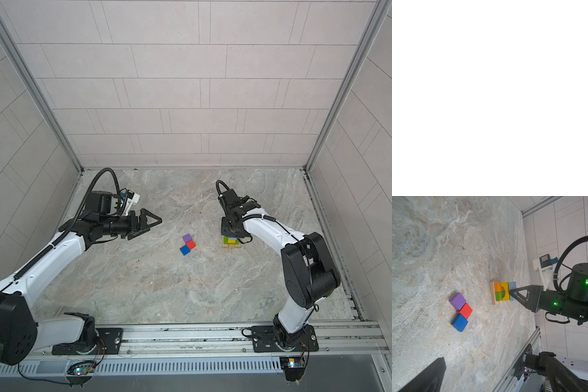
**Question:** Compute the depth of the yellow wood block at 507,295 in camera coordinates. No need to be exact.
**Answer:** 38 cm

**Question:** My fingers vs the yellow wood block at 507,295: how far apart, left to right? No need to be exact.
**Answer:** right by 4 cm

